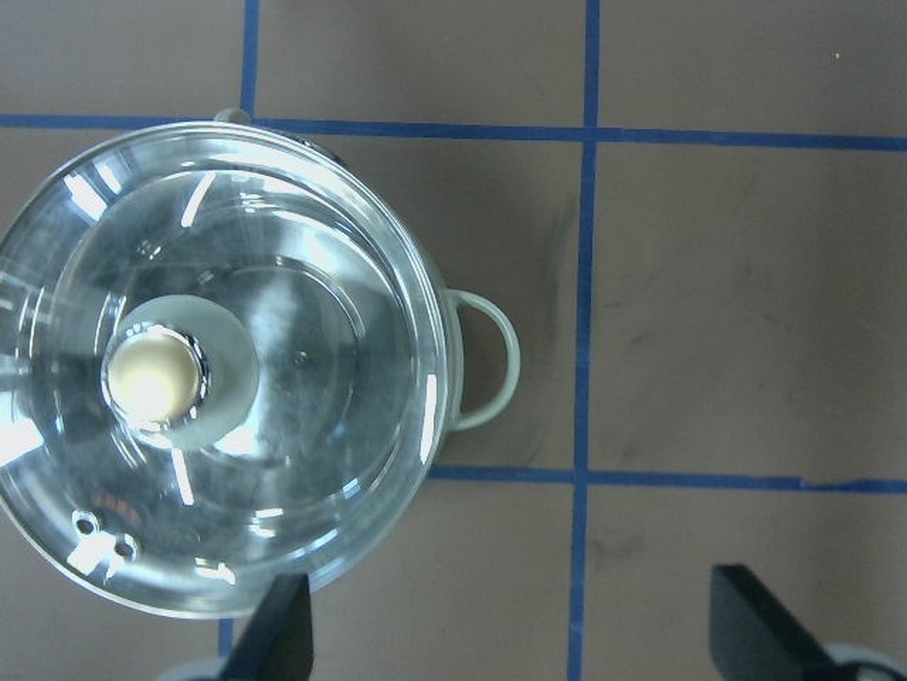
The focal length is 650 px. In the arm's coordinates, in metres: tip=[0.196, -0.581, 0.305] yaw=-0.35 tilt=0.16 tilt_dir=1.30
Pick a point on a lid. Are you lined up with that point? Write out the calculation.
Lid: at (224, 351)
Spot straight below the gripper: (482, 450)
Offset right in the picture ≈ -0.113 m
Offset up in the picture ≈ 0.063 m
Picture right, in the arm's axes = (cos(yaw), sin(yaw)) = (cos(-0.35), sin(-0.35)) = (0.939, -0.343)
Picture up, in the arm's axes = (-sin(yaw), cos(yaw)) = (0.343, 0.939)
Move = offset right × picture right + offset up × picture up = -0.113 × (0.939, -0.343) + 0.063 × (0.343, 0.939) = (-0.084, 0.098) m
New position = tip + move = (0.196, -0.581) + (-0.084, 0.098) = (0.112, -0.483) m
Length of the move = √((-0.084)² + 0.098²) = 0.129 m
Lined up (within 0.02 m)? 0.129 ≥ 0.02, so no
